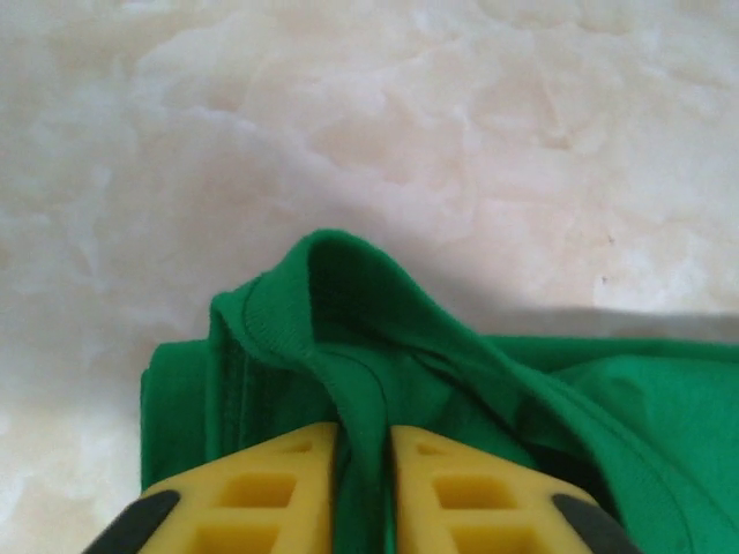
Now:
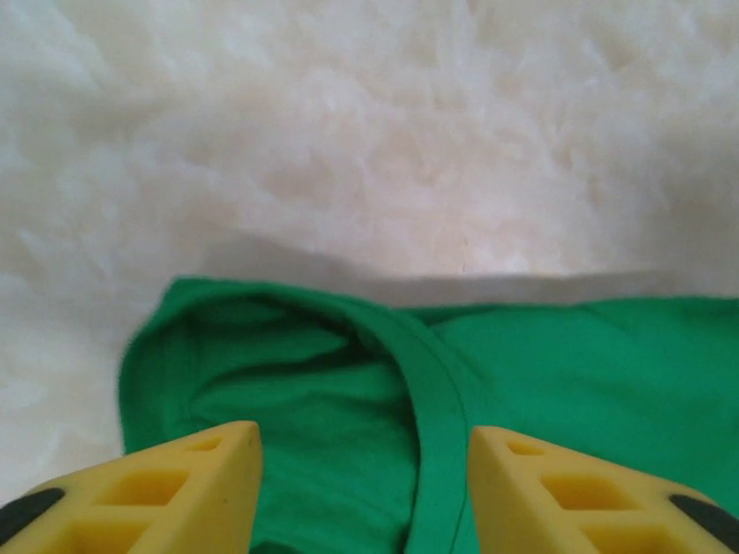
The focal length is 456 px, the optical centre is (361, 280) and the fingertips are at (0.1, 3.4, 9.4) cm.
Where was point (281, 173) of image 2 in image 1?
[344, 126]
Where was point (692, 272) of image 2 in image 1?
out of view
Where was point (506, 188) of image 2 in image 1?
[679, 161]
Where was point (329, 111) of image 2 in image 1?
[419, 33]
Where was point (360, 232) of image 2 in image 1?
[451, 221]
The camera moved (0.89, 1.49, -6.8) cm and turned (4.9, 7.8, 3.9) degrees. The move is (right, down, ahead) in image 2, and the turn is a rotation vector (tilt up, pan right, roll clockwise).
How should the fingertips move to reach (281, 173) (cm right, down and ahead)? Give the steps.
Match in image 1: (344, 126)
Lens distortion: small, but the shift is too small to rely on once the turn is undone
Depth by eye ≈ 21.2 cm
Right of the camera = (x − centre x) × depth / focal length = (281 − 361) × 21.2 / 456 = -3.7 cm
Down from the camera = (y − centre y) × depth / focal length = (173 − 280) × 21.2 / 456 = -5.0 cm
From the fingertips = (right, down, depth) − fingertips = (-3.7, -5.0, 21.2) − (0.1, 3.4, 9.4) = (-3.8, -8.4, 11.8) cm
Between the fingers? no
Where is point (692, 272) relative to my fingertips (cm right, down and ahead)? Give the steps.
Match in image 1: out of view, so can't triangulate
Depth by eye ≈ 26.3 cm
Right of the camera ≈ 19.3 cm
Down from the camera ≈ -0.5 cm
From the fingertips = (right, down, depth) − fingertips = (19.3, -0.5, 26.3) − (0.1, 3.4, 9.4) = (19.2, -3.9, 16.9) cm
Between the fingers? no
